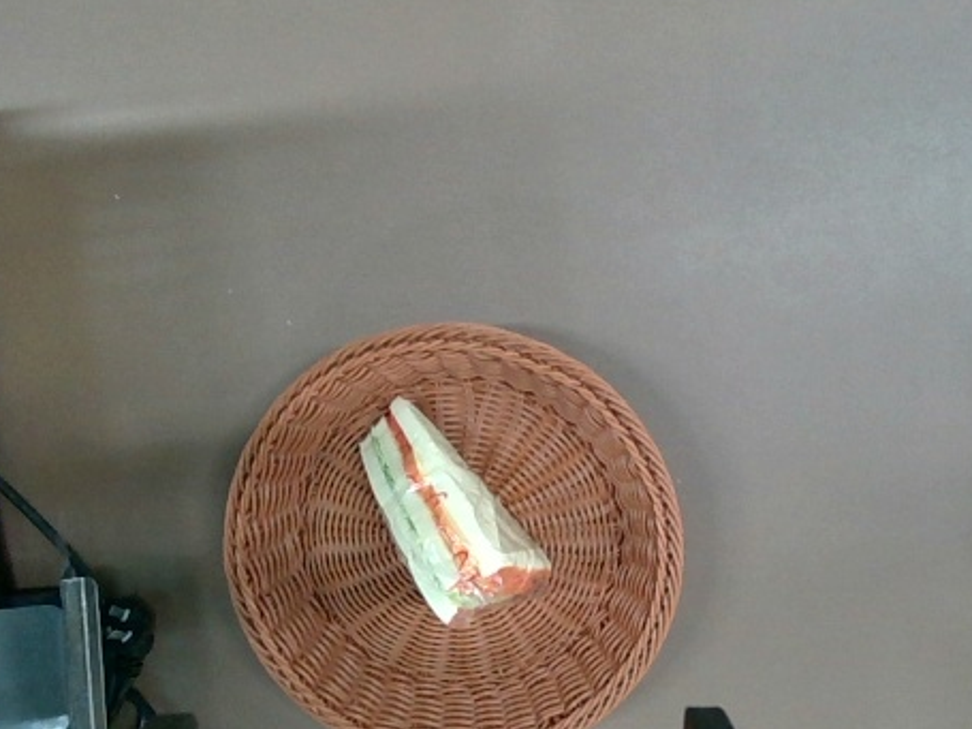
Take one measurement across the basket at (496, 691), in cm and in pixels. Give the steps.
Actual size ≈ 28.9 cm
Edges: (225, 544), (682, 544)
Size in the image = 682 - 225 = 457 px
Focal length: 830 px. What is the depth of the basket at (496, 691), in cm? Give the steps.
Distance from the camera = focal length * actual size / size in the image = 830 * 28.9 / 457 = 52.5 cm
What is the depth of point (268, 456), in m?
0.517
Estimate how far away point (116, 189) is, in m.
0.541
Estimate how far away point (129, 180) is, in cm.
54.0
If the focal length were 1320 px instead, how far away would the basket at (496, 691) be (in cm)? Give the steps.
Distance from the camera = focal length * actual size / size in the image = 1320 * 28.9 / 457 = 83.5 cm
